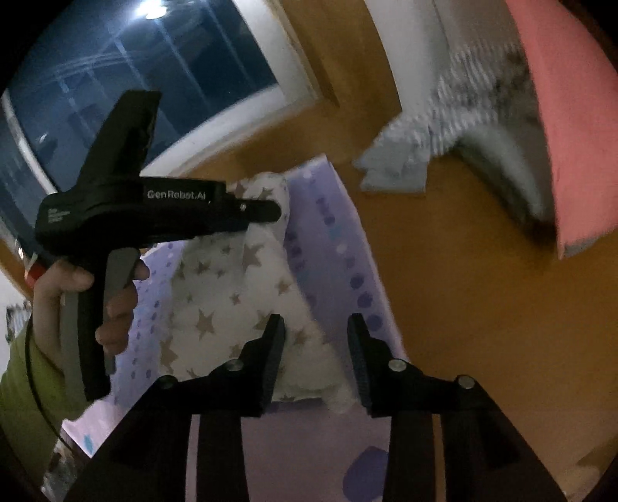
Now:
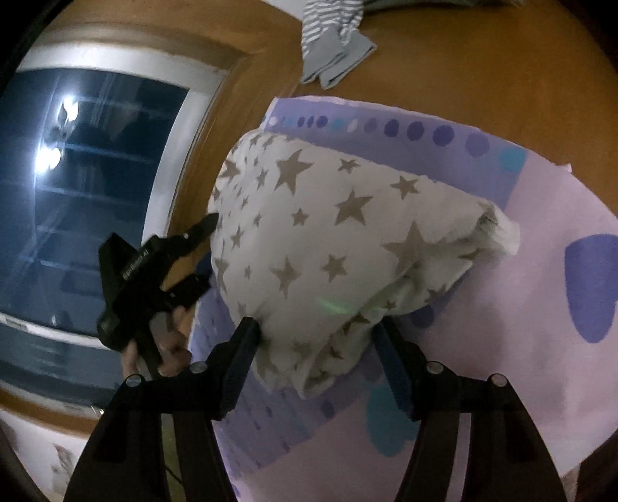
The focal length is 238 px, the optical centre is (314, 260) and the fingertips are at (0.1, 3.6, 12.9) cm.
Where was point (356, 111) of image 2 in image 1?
[353, 237]
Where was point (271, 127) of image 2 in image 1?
[301, 179]
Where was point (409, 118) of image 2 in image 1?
[371, 286]
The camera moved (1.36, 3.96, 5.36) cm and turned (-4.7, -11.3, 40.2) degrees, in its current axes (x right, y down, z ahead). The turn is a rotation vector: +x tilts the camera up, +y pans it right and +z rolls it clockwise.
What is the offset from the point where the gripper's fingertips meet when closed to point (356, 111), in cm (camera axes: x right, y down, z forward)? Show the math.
Same point in image 1: (353, 237)
Lens distortion: too large to triangulate
Depth ≈ 15.4 cm
Right of the camera ≈ 3.3 cm
Down from the camera ≈ -11.4 cm
From the fingertips = (right, down, depth) − fingertips = (3.3, -11.4, 15.4) − (0.1, 3.6, 12.9) = (3.2, -15.0, 2.5) cm
Between the fingers? no
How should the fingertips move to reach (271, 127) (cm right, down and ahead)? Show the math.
Same point in image 1: (301, 179)
Lens distortion: too large to triangulate
Depth ≈ 24.1 cm
Right of the camera ≈ -4.9 cm
Down from the camera ≈ -15.4 cm
From the fingertips = (right, down, depth) − fingertips = (-4.9, -15.4, 24.1) − (0.1, 3.6, 12.9) = (-5.0, -19.0, 11.2) cm
Between the fingers? no
